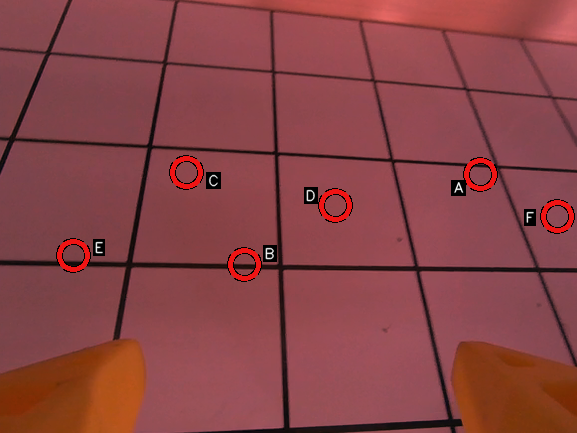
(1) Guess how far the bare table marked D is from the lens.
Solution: 0.304 m
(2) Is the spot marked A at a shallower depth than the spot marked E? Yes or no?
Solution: No
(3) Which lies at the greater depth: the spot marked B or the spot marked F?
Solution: The spot marked F
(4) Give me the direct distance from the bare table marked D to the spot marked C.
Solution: 0.117 m
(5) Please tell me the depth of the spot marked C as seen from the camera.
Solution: 0.301 m
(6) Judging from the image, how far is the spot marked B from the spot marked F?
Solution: 0.267 m
